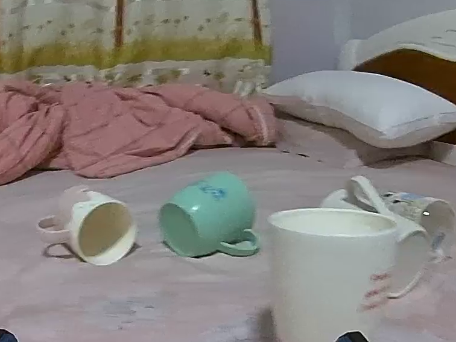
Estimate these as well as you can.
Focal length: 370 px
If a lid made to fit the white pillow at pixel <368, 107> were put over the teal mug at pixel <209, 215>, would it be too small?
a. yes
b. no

b

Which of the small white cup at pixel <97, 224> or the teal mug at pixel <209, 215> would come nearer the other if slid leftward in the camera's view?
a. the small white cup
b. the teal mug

b

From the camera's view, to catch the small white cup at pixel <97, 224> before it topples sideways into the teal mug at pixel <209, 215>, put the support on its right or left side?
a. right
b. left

a

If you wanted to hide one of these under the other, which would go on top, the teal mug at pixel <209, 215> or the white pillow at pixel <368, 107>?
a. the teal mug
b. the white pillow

b

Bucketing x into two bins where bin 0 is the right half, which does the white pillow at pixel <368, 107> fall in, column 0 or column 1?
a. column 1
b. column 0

b

